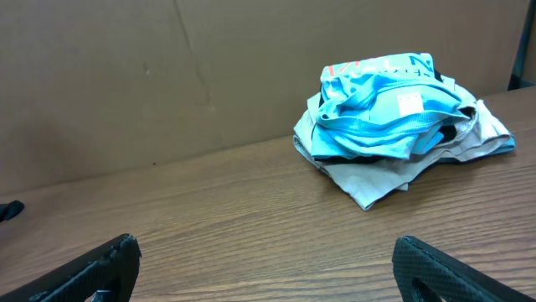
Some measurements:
To fill a windowsill from end to end, which would you need a smaller number of, the white tag seen at (410, 100) or the blue cloth seen at (382, 106)?
Answer:
the blue cloth
After a vertical flip of this frame, where would the white tag seen at (410, 100) appear: left or right?
Answer:
right
